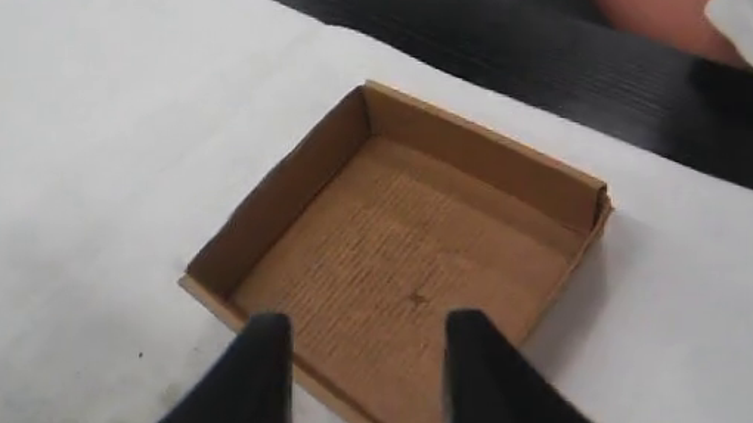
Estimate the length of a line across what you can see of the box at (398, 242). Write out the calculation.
Real span ≈ 15.4 cm
Edges: (305, 387), (475, 125)
Apparent span = √((475 - 305)² + (387 - 125)²) = 312 px
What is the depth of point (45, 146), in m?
0.50
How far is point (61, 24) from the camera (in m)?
0.58
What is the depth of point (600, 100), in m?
0.41
